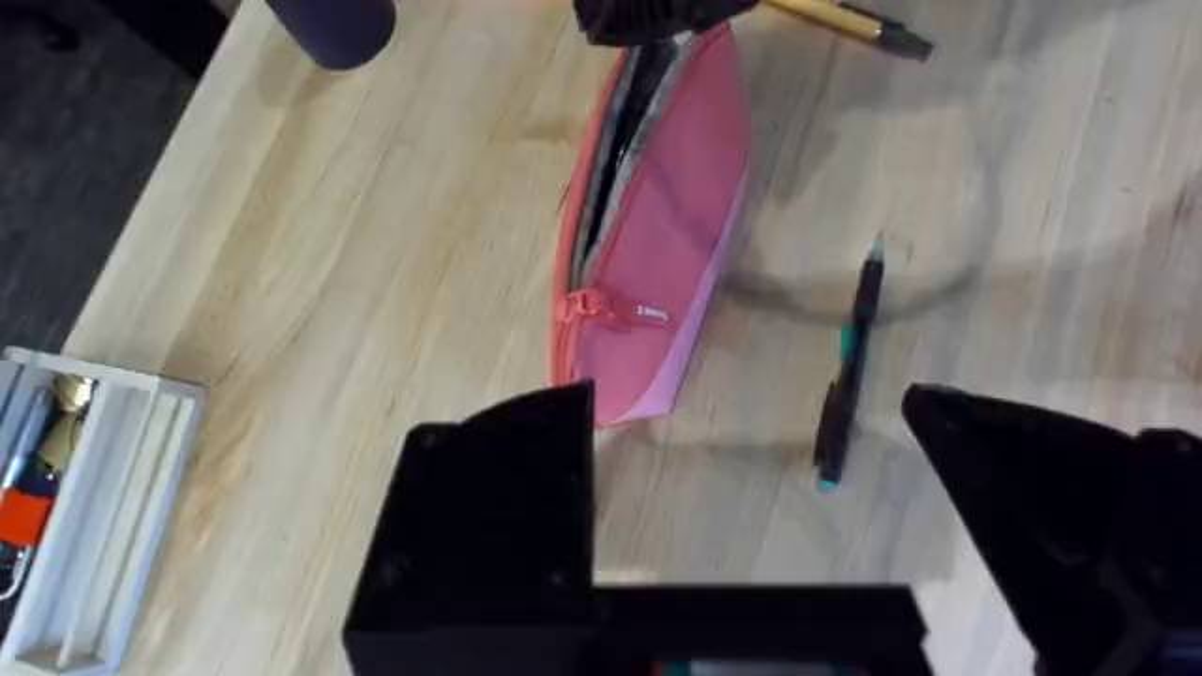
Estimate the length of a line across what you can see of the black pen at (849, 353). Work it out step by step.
Real span ≈ 14.5 cm
Edges: (821, 491), (873, 244)
Span in the image = √((873 − 821)² + (491 − 244)²) = 252 px
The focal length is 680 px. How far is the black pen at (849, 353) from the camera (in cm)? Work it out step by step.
Distance from the camera = focal length × real span / span in the image = 680 × 14.5 / 252 = 39.1 cm
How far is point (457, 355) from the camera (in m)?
0.432
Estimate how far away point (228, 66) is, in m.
0.527
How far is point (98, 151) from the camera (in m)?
1.633
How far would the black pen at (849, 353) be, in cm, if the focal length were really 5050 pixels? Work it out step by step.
Distance from the camera = focal length × real span / span in the image = 5050 × 14.5 / 252 = 290.6 cm
